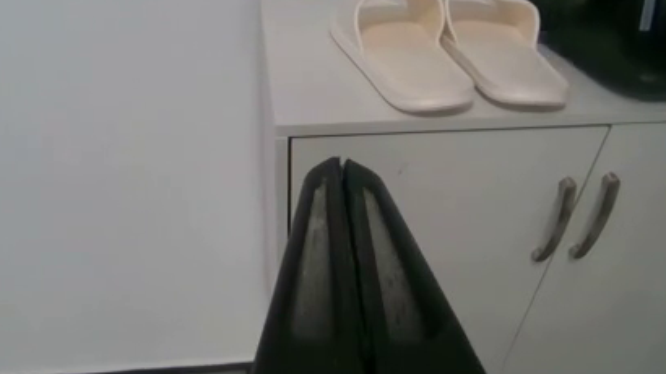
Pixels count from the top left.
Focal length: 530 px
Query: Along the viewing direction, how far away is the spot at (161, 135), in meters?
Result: 0.587 m from the camera.
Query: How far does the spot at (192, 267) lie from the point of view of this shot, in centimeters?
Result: Roughly 70.9 cm.
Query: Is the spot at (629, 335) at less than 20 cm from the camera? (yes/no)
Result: No
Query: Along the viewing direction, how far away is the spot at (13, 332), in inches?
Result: Around 28.5 in.
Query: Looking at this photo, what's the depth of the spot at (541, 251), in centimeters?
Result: It's roughly 42.9 cm from the lens.
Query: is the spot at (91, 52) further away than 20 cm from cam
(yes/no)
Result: Yes
